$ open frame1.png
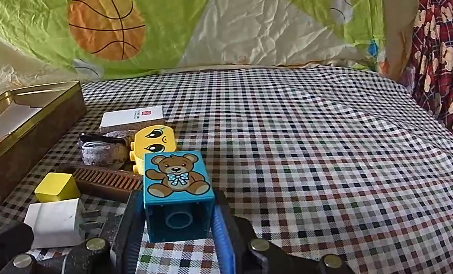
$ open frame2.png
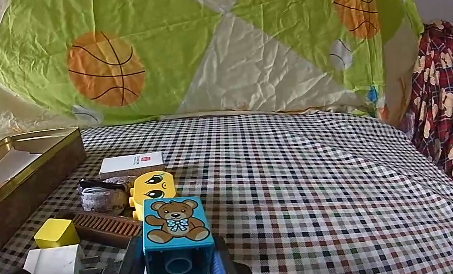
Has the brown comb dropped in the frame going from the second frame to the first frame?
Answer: no
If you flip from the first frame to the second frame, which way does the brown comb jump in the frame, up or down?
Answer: down
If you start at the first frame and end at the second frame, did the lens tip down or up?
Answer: up
